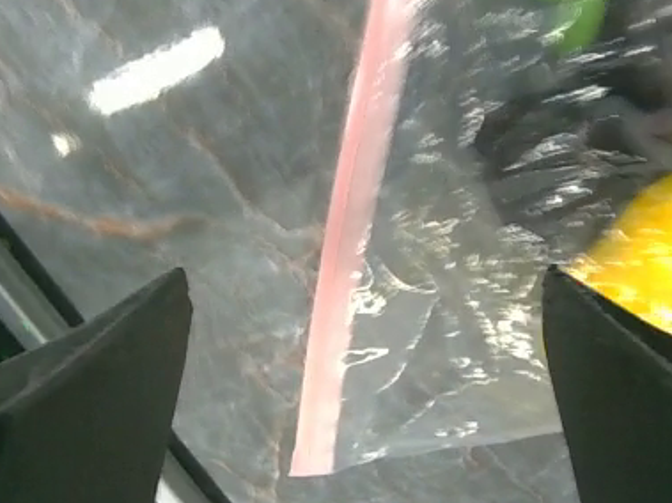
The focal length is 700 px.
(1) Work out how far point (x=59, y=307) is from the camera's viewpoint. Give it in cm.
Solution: 30.8 centimeters
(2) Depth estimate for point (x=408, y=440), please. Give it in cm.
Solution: 34.7 centimeters
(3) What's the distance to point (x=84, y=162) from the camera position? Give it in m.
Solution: 0.275 meters
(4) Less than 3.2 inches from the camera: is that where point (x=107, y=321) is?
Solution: no
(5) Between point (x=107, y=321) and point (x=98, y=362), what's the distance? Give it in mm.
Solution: 16 millimeters
